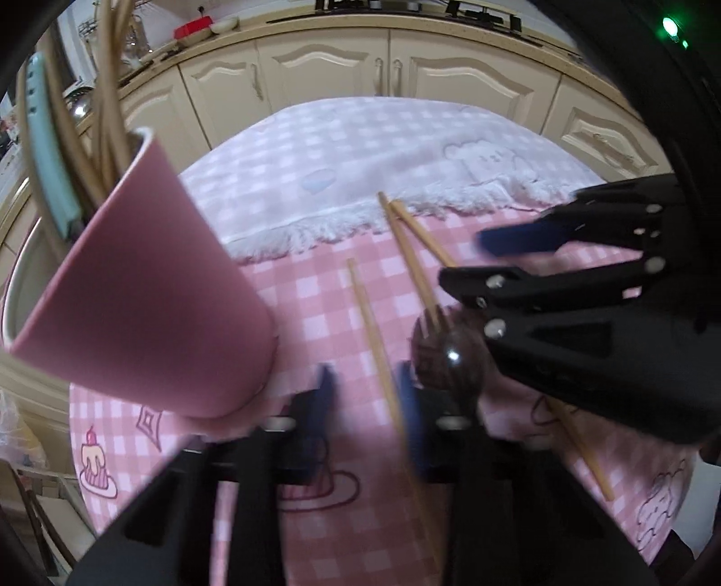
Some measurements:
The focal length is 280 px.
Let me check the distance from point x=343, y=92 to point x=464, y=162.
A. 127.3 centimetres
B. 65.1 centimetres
B
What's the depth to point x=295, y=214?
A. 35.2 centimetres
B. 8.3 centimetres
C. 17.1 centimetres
C
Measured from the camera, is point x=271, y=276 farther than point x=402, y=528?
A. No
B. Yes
B
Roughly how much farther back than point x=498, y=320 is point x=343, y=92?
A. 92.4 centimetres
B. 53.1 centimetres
B
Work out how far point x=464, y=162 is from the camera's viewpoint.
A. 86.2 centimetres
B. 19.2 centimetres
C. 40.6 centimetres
B
